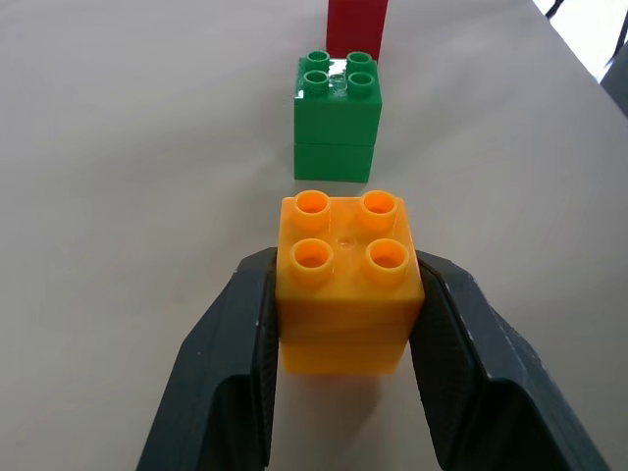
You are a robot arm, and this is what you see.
Question: When you look at this picture and think about how far things are from the camera, which would you say is nearer, the spot at (295, 130) or the spot at (300, 395)?
Answer: The spot at (300, 395).

Question: Work out which of the spot at (352, 186) and the spot at (242, 268) is closer to the camera.
Answer: The spot at (242, 268).

Question: The spot at (397, 238) is how far from the camera?
Answer: 90 mm.

Question: The spot at (238, 171) is how far from the spot at (295, 130)?
Answer: 35 mm.

